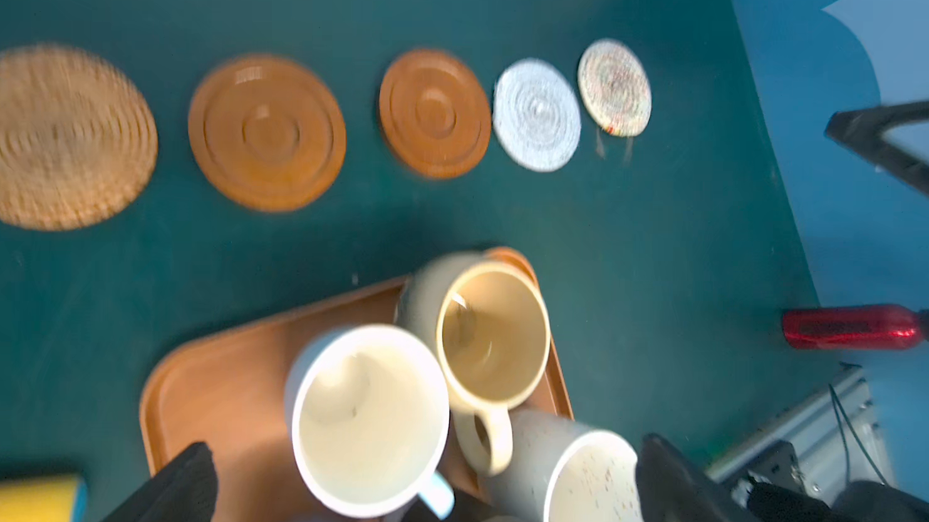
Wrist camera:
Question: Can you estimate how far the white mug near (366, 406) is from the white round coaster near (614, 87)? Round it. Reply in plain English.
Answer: In the real scene, the white round coaster near (614, 87) and the white mug near (366, 406) are separated by 15 in, point to point.

